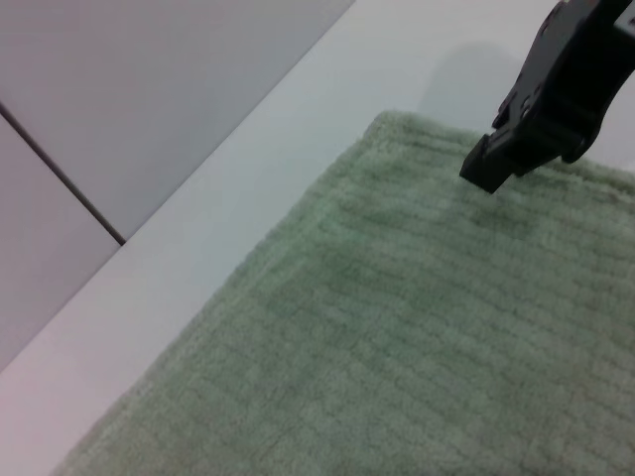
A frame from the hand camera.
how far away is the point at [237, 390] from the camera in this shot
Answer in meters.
About 0.288 meters.
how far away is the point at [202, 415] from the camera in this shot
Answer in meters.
About 0.285 meters.
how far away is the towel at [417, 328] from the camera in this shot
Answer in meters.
About 0.280 meters.
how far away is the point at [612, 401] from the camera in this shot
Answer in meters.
About 0.237 meters.
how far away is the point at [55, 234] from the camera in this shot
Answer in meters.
About 0.353 meters.
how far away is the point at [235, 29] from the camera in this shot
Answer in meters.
About 0.396 meters.
